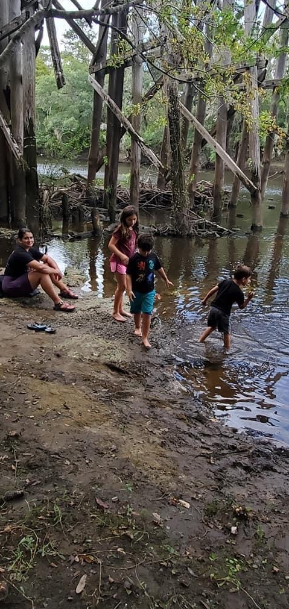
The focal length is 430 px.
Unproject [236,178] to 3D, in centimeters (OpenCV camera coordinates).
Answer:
(373, -514, 1715)

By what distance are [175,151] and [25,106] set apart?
4010 millimetres

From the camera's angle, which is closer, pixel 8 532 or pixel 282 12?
pixel 8 532

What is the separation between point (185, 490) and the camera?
2963 millimetres

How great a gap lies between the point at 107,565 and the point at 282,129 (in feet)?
32.7

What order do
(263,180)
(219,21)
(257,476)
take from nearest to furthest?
(257,476), (219,21), (263,180)

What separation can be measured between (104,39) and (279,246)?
7703 mm

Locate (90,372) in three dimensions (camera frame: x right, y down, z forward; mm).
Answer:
(-561, 705, 4557)

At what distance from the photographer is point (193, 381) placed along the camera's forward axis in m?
5.08

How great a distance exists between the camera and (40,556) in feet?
7.31

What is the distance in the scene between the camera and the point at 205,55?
611 cm

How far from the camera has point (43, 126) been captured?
1037 inches

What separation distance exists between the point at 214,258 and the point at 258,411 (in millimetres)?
6808

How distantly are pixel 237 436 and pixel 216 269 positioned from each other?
648 centimetres

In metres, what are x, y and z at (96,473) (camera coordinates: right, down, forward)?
(-0.31, 1.11, 2.92)

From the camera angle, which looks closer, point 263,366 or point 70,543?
point 70,543

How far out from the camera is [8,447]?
3.00m

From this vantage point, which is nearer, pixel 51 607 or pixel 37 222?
pixel 51 607

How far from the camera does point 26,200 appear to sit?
10.5 metres

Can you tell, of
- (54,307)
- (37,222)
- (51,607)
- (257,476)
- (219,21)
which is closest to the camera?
(51,607)

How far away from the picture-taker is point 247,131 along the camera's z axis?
49.2 feet

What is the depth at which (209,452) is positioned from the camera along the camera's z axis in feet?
11.7

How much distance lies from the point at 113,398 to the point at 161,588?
2.07m
